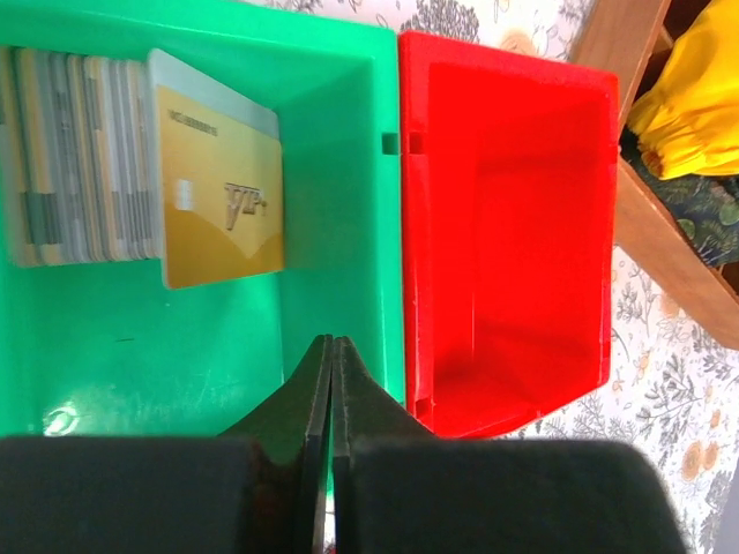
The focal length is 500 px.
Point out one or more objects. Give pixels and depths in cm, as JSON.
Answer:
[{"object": "gold card", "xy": [222, 208], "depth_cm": 15.7}, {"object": "green bin", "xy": [137, 347], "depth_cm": 19.1}, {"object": "red bin", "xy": [508, 231], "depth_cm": 27.2}]

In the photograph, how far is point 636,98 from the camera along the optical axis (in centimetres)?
32.4

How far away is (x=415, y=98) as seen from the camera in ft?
0.518

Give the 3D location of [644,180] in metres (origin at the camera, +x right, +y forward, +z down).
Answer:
(0.177, 0.328, -0.062)

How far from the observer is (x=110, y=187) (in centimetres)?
12.7

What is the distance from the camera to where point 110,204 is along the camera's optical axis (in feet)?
0.417

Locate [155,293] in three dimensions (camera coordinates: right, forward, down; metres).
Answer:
(-0.085, 0.192, 0.007)

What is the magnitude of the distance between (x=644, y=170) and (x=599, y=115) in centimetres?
13.1

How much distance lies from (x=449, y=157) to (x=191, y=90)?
0.161 meters

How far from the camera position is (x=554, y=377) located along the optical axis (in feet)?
0.844

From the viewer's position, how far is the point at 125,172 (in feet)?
0.419

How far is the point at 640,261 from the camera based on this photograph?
15.52 inches

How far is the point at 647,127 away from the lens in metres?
0.310

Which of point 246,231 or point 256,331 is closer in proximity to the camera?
point 246,231

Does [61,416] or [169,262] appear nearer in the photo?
[169,262]

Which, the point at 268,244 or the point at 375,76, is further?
the point at 268,244

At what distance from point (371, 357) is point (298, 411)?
0.273 ft

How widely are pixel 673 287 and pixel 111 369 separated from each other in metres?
0.418
